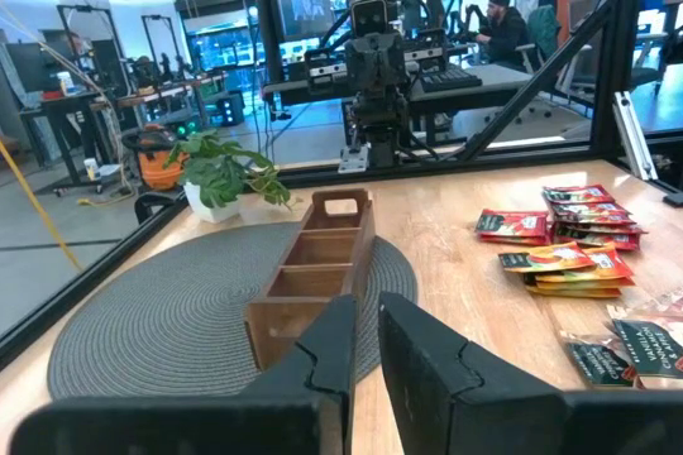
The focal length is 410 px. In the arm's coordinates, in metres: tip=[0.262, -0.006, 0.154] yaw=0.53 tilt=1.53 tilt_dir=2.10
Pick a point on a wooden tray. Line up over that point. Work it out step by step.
Wooden tray: pixel (310, 273)
Spot straight below the gripper: below the picture
Gap right in the picture ≈ -0.038 m
Gap up in the picture ≈ 0.240 m
Picture right, in the arm's axes = (cos(yaw), sin(yaw)) = (cos(0.53), sin(0.53)) = (0.863, 0.506)
Picture up, in the arm's axes = (-sin(yaw), cos(yaw)) = (-0.506, 0.863)
Move = gap right × picture right + gap up × picture up = -0.038 × (0.863, 0.506) + 0.240 × (-0.506, 0.863) = (-0.154, 0.188) m
New position = tip + move = (0.262, -0.006) + (-0.154, 0.188) = (0.108, 0.182) m
Distance to move = √((-0.154)² + 0.188²) = 0.243 m
Lined up before moving (within 0.02 m)? 0.243 ≥ 0.02, so no
